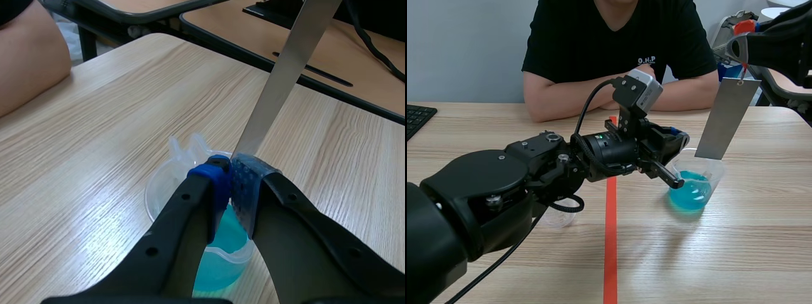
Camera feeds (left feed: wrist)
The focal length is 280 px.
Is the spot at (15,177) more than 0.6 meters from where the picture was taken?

no

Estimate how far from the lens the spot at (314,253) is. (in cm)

approximately 7.1 centimeters

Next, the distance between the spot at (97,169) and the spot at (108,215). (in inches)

approximately 2.5 inches

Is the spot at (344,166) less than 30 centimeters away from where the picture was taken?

no

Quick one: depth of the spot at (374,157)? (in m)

approximately 0.395 meters

